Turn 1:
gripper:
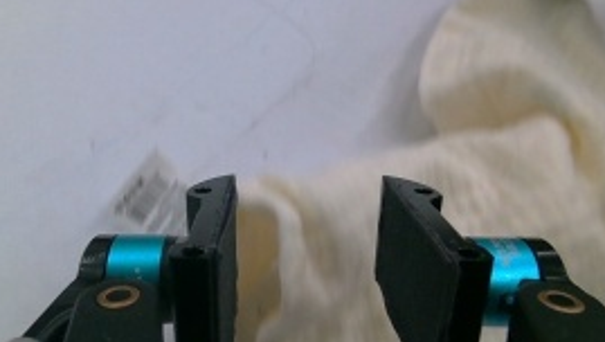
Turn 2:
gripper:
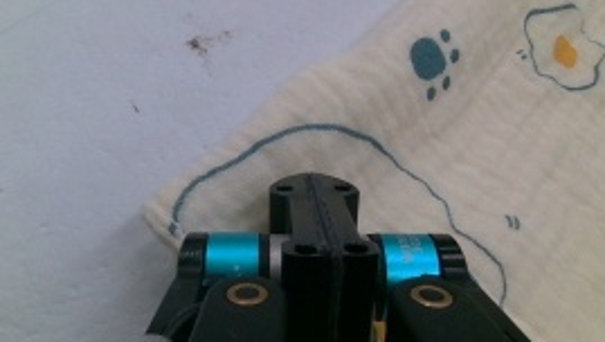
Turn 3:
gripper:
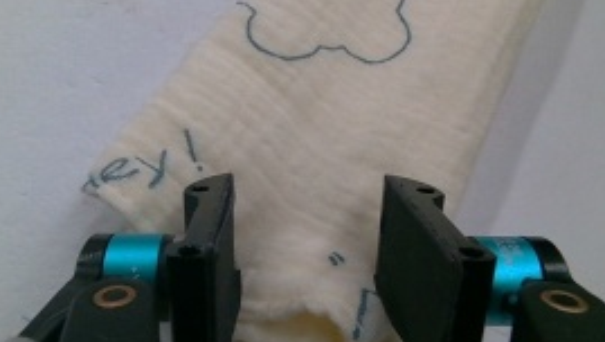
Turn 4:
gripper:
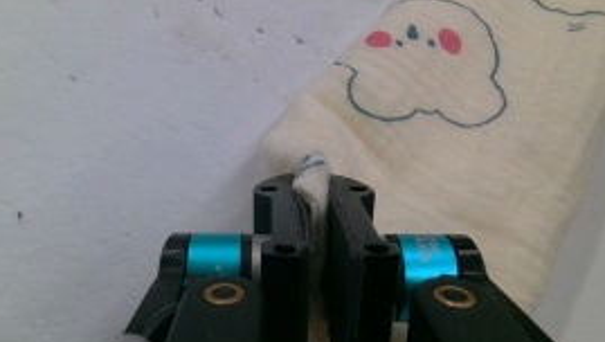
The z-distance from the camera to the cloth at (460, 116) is 13.6cm.
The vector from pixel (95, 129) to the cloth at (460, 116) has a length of 10.1cm.
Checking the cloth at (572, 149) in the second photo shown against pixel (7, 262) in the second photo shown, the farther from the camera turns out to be the cloth at (572, 149) in the second photo shown.
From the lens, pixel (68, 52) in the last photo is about 14.9cm away.
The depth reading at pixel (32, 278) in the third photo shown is 10.4cm.
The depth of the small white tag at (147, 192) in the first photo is 18.7cm.
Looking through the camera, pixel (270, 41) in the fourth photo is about 16.8cm away.
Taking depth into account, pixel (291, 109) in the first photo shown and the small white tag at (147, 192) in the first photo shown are 8.0cm apart.
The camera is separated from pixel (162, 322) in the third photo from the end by 7.1cm.
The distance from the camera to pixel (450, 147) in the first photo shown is 19.9cm.
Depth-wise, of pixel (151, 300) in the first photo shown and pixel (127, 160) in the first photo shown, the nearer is pixel (151, 300) in the first photo shown.
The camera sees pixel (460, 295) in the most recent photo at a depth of 7.3cm.
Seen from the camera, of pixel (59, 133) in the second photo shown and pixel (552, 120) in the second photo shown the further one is pixel (552, 120) in the second photo shown.
